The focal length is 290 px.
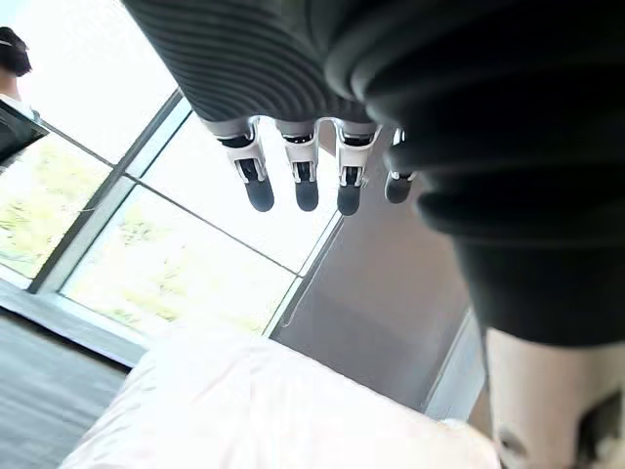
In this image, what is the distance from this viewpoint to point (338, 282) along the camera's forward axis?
1.866 meters

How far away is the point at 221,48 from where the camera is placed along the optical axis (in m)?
0.067

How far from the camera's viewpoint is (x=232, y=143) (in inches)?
5.00

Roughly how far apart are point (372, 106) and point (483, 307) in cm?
5.1

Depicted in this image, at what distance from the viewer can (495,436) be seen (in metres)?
0.077

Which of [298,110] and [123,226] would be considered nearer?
[298,110]

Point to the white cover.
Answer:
[264,409]

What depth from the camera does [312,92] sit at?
0.260ft

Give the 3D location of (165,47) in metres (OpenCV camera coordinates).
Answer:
(-0.037, -0.046, 0.070)

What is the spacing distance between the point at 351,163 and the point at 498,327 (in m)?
0.109

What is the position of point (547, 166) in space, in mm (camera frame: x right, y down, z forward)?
(38, -13, 49)

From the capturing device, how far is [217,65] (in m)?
0.073

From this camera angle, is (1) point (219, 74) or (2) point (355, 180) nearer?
(1) point (219, 74)

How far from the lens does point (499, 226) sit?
5.5cm

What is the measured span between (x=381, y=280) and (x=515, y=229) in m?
1.921

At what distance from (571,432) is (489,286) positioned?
3.4cm

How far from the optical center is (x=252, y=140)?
128 millimetres

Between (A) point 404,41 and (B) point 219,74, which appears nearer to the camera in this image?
(A) point 404,41
